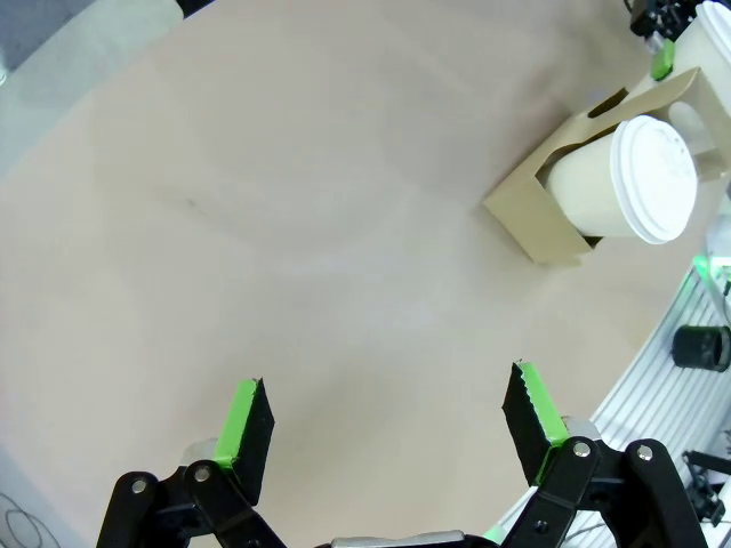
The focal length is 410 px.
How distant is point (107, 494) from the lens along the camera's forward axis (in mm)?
306

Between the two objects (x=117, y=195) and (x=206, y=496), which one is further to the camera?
(x=117, y=195)

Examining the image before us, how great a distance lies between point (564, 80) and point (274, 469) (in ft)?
1.73

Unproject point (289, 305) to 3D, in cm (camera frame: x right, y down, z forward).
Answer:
(-6.5, 2.2, 35.0)

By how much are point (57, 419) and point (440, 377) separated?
0.37m

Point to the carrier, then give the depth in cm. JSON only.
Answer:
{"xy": [536, 218], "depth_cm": 33.3}

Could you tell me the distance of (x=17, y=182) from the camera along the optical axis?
0.30m

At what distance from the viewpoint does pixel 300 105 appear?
0.36m

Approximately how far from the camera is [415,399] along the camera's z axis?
1.196ft

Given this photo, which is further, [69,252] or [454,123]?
[454,123]

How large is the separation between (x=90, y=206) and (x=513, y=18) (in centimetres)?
51.1

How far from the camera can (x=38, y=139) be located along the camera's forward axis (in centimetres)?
31.1

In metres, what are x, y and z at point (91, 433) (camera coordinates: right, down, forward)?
(-0.255, 0.143, 0.308)

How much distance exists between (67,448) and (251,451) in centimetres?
33.8

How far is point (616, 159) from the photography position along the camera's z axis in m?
0.23

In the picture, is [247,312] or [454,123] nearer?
[247,312]

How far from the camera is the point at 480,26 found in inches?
15.89

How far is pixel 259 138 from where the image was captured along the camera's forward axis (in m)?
0.35
